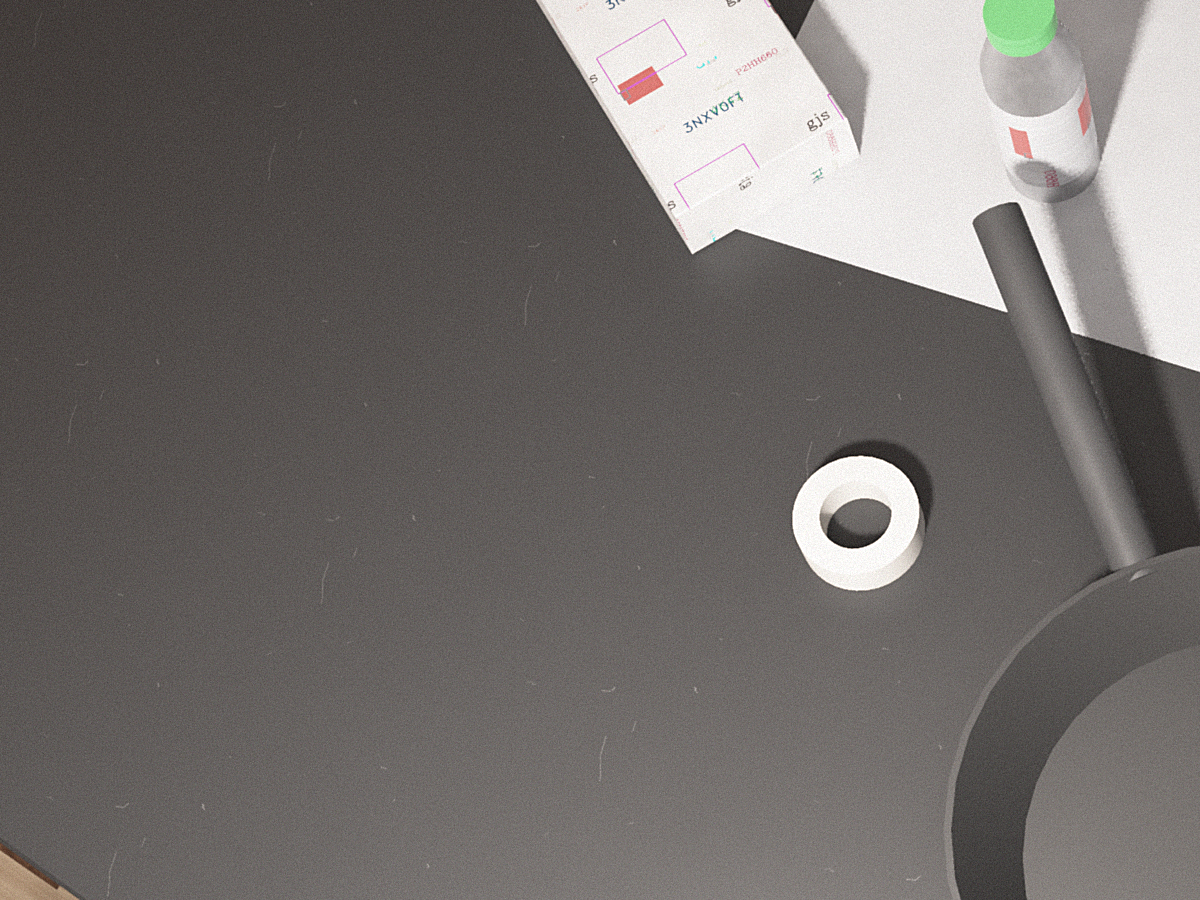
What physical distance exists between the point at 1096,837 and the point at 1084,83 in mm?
325

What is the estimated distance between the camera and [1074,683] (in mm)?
1286

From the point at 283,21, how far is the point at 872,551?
432 mm

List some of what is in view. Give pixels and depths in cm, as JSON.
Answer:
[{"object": "bottle", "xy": [1038, 100], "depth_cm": 131.5}]

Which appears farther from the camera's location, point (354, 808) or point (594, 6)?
point (594, 6)

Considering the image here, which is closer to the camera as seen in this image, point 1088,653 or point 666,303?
point 1088,653

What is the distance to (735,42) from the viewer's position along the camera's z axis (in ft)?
4.683

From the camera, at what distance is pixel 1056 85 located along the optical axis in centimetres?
131.2

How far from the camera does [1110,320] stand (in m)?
1.366

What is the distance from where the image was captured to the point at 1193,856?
4.125ft

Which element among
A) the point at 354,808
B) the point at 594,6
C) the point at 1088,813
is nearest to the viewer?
the point at 1088,813

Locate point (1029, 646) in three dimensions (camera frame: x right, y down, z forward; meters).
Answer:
(0.176, 0.081, 1.269)

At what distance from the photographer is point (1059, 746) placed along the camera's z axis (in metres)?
1.289

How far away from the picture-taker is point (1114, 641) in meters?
1.285

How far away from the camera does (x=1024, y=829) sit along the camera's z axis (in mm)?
1278

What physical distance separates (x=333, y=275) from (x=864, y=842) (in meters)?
0.386

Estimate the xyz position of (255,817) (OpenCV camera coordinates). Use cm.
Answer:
(-15.3, 16.3, 136.9)

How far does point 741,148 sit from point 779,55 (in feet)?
0.164
